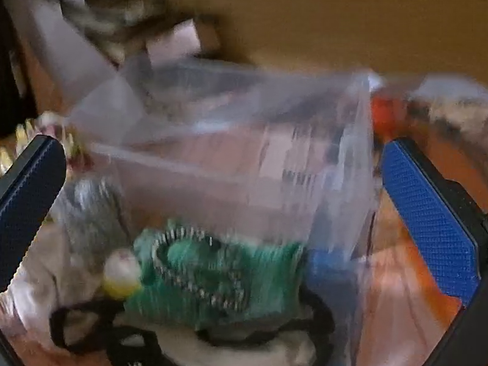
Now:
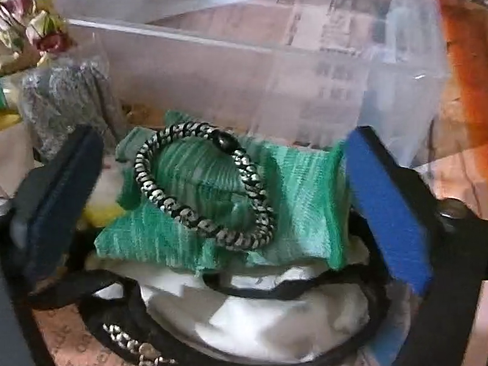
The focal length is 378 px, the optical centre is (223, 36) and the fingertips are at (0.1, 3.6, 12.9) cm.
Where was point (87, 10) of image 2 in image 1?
[100, 134]
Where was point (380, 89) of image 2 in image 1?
[331, 201]
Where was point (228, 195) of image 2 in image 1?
[216, 275]
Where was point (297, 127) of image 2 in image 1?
[264, 232]
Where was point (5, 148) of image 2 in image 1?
[48, 245]
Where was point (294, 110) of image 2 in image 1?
[261, 219]
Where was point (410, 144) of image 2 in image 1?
[352, 241]
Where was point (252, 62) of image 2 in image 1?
[229, 183]
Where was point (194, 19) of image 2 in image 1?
[182, 144]
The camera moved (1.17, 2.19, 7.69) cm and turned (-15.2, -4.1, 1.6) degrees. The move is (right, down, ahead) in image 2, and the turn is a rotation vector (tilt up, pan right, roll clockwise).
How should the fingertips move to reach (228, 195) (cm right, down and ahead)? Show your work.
Match in image 1: (216, 275)
Lens distortion: too large to triangulate
Estimated depth ≈ 14.4 cm
Right of the camera ≈ 0.2 cm
Down from the camera ≈ 6.4 cm
From the fingertips = (right, down, depth) - fingertips = (0.2, 6.4, 14.4) - (0.1, 3.6, 12.9) = (0.1, 2.8, 1.5) cm
Would closing now pinch that exact spot? no
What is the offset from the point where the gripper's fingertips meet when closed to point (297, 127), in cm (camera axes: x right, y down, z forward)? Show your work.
Match in image 1: (264, 232)
Lens distortion: too large to triangulate
Estimated depth ≈ 20.8 cm
Right of the camera ≈ 4.3 cm
Down from the camera ≈ 5.2 cm
From the fingertips = (right, down, depth) - fingertips = (4.3, 5.2, 20.8) - (0.1, 3.6, 12.9) = (4.2, 1.6, 7.9) cm
Would closing now pinch that exact spot? no
